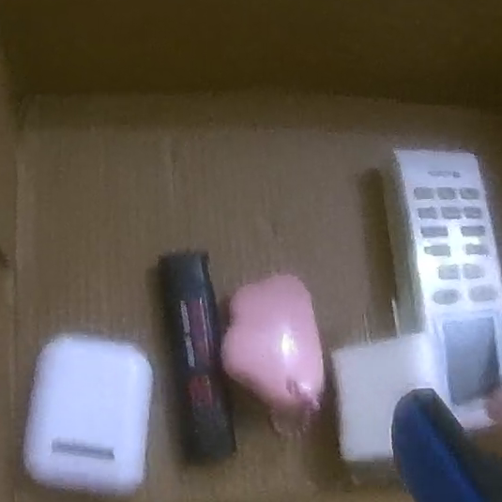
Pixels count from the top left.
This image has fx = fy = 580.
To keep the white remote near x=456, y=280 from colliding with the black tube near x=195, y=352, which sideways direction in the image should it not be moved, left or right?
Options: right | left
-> left
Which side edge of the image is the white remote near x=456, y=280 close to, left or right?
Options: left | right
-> right
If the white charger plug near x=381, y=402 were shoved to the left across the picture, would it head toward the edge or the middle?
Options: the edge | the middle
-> the middle
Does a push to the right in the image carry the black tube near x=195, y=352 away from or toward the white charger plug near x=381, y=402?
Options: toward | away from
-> toward
